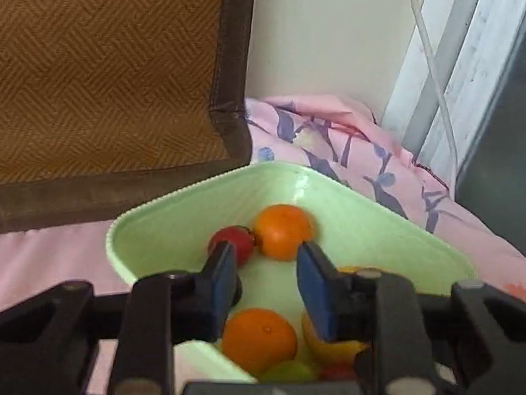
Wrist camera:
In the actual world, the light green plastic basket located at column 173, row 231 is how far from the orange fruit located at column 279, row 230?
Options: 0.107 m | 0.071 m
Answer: 0.071 m
